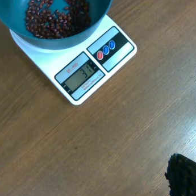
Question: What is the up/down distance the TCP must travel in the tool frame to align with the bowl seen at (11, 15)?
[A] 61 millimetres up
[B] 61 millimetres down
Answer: [A]

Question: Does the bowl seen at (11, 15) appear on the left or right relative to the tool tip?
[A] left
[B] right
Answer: [A]

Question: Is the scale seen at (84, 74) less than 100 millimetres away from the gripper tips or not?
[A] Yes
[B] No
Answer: [B]

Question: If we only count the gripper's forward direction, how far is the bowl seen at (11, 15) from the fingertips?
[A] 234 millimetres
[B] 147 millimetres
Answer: [A]

